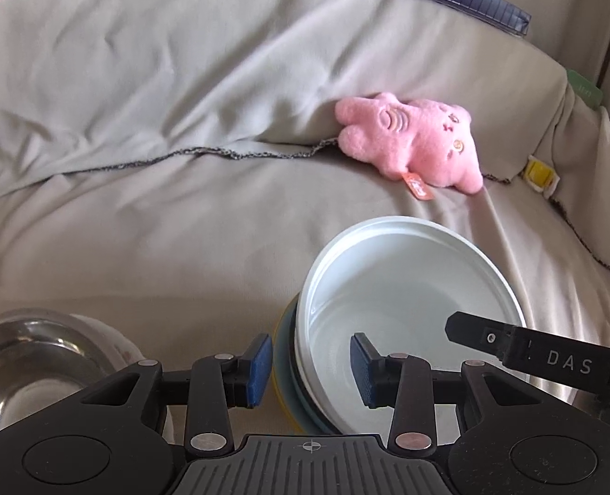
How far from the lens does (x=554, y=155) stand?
23.59 inches

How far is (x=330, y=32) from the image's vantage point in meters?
0.419

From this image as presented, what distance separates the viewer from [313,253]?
1.168 ft

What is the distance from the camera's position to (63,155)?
1.321ft

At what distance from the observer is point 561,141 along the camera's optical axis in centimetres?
57.7

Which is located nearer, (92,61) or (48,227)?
(48,227)

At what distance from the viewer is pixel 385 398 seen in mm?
96

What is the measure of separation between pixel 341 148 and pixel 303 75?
13.2 centimetres

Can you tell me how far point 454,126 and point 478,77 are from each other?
0.506 feet

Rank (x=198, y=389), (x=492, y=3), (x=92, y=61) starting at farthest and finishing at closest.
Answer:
1. (x=492, y=3)
2. (x=92, y=61)
3. (x=198, y=389)

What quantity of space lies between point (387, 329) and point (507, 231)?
37.2cm

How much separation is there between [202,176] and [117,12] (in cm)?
25.7

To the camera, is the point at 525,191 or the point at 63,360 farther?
the point at 525,191

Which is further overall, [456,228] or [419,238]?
[456,228]

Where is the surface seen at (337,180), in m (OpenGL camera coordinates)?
(0.044, 0.089, -0.459)

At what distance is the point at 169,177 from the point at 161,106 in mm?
110

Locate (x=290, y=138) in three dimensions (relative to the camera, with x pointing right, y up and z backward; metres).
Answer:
(-0.022, 0.163, -0.502)

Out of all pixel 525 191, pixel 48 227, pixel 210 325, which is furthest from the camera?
pixel 525 191

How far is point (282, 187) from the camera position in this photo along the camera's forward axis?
1.402 feet

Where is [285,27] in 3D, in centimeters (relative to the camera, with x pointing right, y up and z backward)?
(-2.7, 29.1, -39.3)

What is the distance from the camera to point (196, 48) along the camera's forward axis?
0.386 meters

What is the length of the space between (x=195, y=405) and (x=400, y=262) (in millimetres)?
137

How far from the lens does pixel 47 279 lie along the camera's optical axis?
27.7cm
